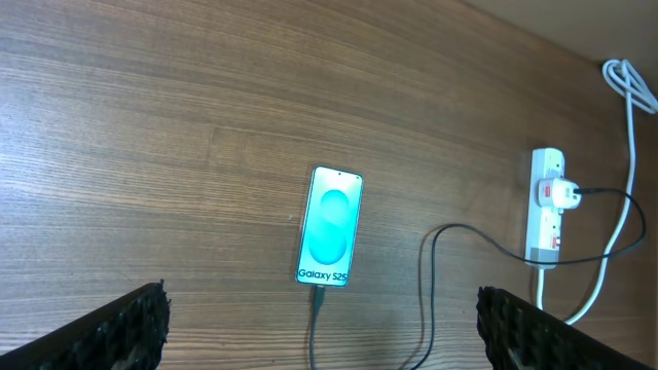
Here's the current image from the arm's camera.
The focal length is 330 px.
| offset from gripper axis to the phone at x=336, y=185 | right by 0.009 m and down by 0.114 m |
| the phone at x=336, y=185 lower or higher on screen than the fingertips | higher |
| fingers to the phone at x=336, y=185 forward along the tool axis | 0.311 m |
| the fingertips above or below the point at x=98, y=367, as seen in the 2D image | above |
